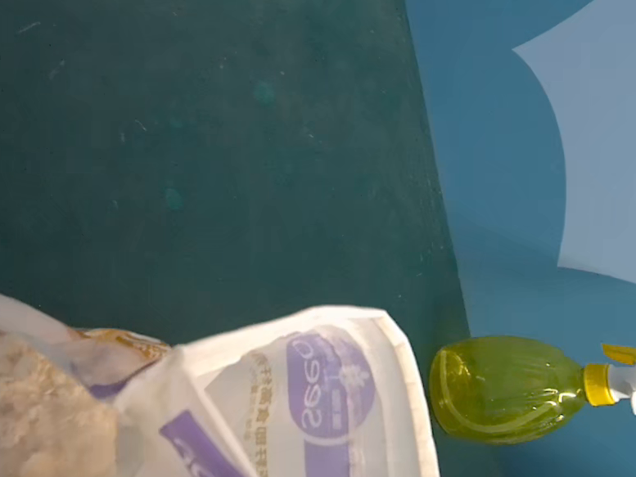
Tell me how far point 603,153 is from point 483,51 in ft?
0.492

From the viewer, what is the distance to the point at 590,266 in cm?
54.6

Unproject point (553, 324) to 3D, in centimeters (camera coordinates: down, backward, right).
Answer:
(8.4, -57.1, 23.8)

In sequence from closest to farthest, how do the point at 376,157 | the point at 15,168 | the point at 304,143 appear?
the point at 15,168 < the point at 304,143 < the point at 376,157

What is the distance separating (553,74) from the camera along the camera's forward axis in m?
0.542

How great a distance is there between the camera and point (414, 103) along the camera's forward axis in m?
0.551

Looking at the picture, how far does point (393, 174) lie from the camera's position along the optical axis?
1.654 feet

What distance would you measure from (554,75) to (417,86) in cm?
12.7

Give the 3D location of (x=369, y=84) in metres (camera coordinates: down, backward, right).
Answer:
(-0.126, -0.496, 0.044)

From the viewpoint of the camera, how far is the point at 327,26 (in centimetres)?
46.1

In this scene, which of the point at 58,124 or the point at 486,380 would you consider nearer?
the point at 58,124

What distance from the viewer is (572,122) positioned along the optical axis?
1.764 ft

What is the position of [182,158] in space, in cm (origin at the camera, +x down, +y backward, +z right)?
(-4.4, -33.0, -8.3)

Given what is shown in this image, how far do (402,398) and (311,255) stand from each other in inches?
11.17

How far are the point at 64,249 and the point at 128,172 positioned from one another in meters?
0.056

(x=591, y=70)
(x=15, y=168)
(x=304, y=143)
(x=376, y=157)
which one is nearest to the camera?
(x=15, y=168)

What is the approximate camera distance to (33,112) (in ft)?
0.874

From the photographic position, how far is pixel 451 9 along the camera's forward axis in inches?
23.12

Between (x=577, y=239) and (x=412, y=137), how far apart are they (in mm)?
185

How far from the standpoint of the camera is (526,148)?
22.21 inches

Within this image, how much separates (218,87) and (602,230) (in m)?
0.386

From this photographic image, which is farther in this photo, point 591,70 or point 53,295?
point 591,70
